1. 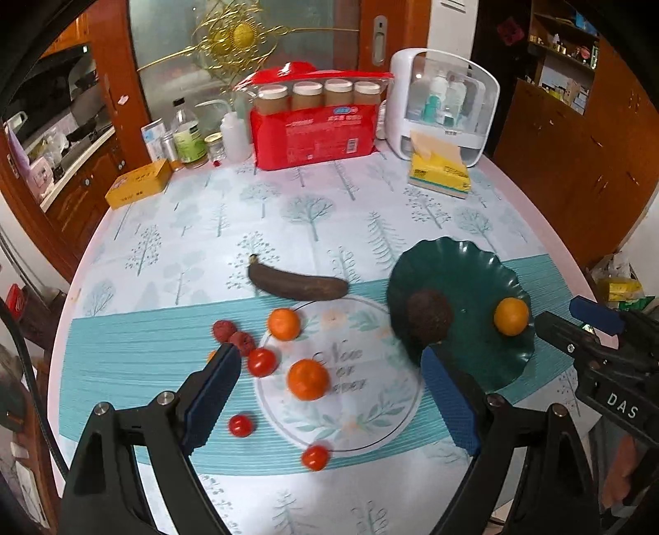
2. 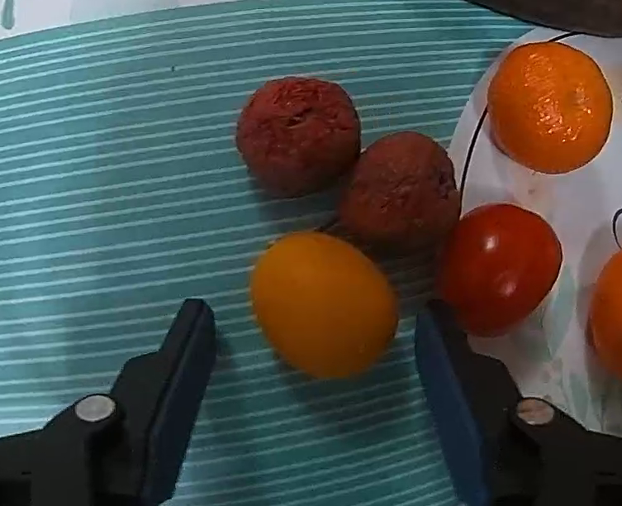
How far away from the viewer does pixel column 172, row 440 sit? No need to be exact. 83 mm.
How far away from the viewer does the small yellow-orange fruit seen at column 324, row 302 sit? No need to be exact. 107 mm.
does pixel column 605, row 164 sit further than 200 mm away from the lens No.
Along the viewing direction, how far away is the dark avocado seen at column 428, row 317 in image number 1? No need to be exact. 257 mm.
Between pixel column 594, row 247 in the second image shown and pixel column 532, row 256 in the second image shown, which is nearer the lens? Pixel column 532, row 256 in the second image shown.
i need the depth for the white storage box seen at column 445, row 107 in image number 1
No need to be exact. 456 mm.
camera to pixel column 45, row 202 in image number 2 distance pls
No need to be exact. 126 mm.
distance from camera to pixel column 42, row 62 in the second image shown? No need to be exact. 130 mm.
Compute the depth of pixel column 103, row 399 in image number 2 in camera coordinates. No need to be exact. 80 mm.
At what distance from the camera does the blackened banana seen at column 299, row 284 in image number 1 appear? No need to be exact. 308 mm.
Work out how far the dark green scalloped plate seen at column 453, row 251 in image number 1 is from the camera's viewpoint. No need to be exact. 359 mm.
